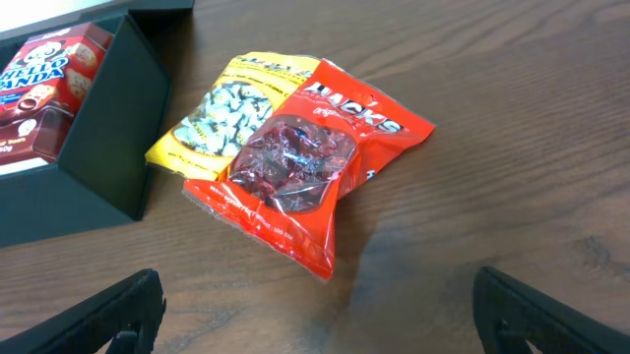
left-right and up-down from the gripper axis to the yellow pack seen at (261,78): Left: 47 mm and up: 32 mm.
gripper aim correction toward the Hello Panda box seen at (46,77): Left: 189 mm and up: 42 mm.
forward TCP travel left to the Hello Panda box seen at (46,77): 160 mm.
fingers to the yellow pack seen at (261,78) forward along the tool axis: 224 mm.
